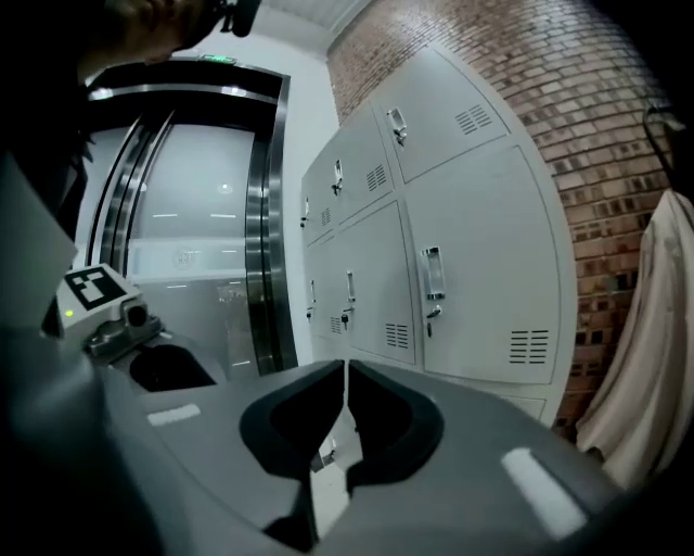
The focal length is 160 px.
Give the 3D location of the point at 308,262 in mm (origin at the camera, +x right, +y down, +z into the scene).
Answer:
(-196, -72, 797)

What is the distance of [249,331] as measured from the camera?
827mm

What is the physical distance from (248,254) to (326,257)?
21.27 inches

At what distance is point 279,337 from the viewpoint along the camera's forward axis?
0.722m

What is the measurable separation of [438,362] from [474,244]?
25.3 centimetres

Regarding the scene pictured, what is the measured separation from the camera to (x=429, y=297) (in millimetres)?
328

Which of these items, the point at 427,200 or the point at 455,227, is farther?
the point at 427,200

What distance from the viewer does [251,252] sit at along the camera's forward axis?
878mm

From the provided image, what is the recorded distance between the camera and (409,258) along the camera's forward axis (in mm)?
370

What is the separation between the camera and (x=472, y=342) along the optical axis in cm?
25.5

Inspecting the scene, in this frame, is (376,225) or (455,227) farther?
(376,225)

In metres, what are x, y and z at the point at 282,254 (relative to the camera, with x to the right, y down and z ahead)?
(-0.328, -0.111, 0.782)

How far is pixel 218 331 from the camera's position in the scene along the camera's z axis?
2.430ft

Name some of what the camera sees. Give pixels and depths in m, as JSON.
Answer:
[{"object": "locker door", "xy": [488, 262], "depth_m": 0.234}]

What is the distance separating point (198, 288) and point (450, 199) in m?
1.132

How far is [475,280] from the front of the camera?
0.833ft

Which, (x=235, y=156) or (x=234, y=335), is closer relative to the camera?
(x=234, y=335)

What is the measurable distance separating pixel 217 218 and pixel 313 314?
2.678 ft
